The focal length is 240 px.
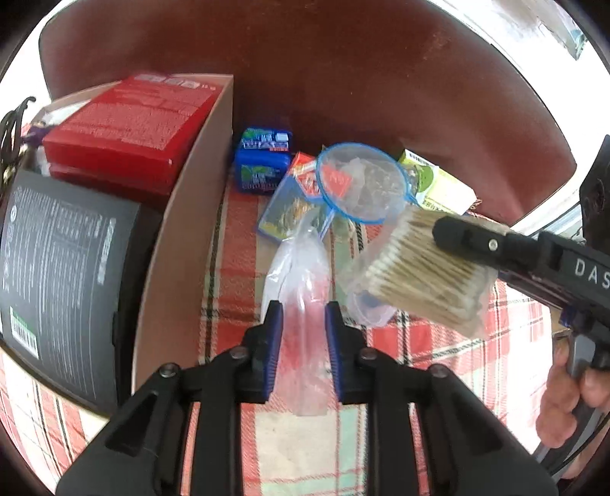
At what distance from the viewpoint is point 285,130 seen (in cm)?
20.2

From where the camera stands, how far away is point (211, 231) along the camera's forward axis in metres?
0.213

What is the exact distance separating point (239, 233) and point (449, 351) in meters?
0.281

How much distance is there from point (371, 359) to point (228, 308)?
0.506 feet

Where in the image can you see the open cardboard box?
(183, 228)

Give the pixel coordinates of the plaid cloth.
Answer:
[236, 228]

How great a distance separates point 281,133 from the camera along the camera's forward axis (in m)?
0.202

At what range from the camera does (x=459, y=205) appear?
248mm

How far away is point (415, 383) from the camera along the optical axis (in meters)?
0.063

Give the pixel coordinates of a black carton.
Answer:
[57, 260]

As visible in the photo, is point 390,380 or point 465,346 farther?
point 465,346

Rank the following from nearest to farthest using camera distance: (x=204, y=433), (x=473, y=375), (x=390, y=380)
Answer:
(x=204, y=433)
(x=390, y=380)
(x=473, y=375)

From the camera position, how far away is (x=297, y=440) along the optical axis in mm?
162

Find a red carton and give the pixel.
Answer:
[126,126]

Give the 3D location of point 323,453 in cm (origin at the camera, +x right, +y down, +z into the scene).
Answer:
(1.7, 18.7, 15.9)

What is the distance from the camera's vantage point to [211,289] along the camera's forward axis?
201mm

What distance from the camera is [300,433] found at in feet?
0.542

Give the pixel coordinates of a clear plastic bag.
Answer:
[300,267]

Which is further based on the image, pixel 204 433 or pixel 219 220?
pixel 219 220

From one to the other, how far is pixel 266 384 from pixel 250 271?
15.5 cm

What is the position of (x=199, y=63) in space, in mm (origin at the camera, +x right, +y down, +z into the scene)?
(-83, -149, 127)

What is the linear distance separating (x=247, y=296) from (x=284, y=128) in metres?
0.160
